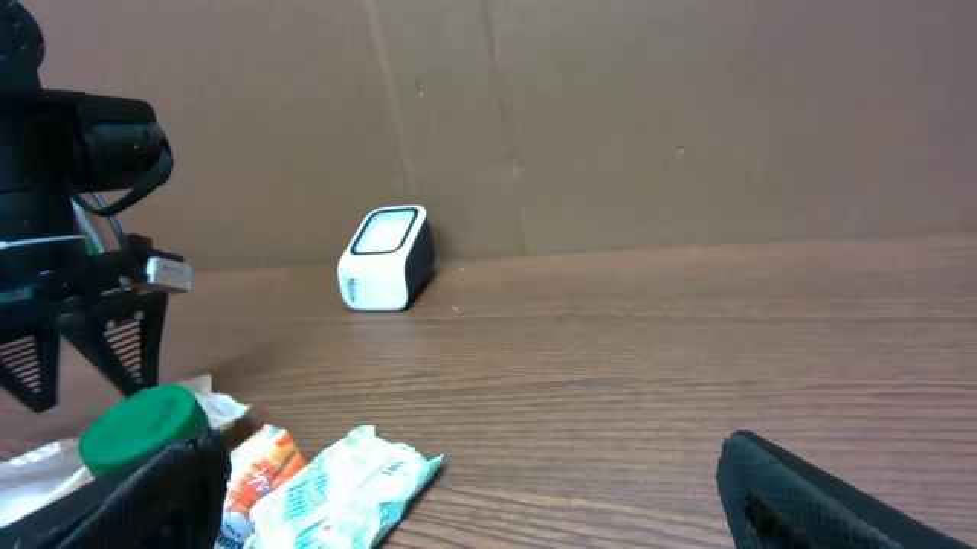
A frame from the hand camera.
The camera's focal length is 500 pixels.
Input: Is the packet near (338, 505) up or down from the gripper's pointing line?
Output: down
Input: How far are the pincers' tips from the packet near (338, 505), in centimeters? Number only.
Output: 24.8
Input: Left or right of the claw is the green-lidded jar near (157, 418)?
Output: left
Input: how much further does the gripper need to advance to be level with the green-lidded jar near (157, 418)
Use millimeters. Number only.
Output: 170
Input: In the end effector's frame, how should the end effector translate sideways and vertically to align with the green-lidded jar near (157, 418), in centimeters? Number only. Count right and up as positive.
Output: (-20.7, -14.2)
